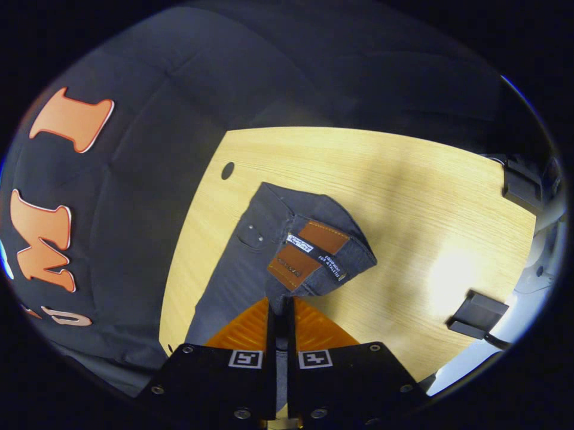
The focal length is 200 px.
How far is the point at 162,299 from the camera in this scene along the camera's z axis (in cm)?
59.0

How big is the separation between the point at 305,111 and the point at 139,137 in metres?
0.557

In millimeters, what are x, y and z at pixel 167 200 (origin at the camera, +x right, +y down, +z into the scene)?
(-357, -53, 497)

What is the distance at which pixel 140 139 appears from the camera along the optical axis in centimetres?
35.4

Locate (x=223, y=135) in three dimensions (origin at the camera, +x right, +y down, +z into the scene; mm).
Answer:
(-200, -292, 543)

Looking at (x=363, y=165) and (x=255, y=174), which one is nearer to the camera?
(x=363, y=165)

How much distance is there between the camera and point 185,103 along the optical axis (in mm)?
393

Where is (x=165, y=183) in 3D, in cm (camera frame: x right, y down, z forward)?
(-34.8, -10.8, 47.0)

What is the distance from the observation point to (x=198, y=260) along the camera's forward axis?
45.3 cm

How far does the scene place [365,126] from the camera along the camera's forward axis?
68.3 centimetres

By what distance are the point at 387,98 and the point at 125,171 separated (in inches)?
35.46

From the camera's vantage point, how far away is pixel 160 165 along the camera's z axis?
434mm

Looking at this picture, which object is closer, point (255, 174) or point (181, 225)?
point (255, 174)

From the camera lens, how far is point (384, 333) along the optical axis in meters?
0.175

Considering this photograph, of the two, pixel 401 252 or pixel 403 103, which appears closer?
pixel 401 252

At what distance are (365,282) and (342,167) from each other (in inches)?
7.64

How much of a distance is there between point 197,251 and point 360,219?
416 mm

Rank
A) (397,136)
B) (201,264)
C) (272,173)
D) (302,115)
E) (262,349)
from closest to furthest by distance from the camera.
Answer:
1. (262,349)
2. (397,136)
3. (272,173)
4. (201,264)
5. (302,115)

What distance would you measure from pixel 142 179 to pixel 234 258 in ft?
1.185

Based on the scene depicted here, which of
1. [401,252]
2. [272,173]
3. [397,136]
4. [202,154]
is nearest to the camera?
[401,252]

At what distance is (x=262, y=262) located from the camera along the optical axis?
1.012 ft

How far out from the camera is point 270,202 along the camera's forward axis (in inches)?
13.55

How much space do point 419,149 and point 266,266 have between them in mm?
317
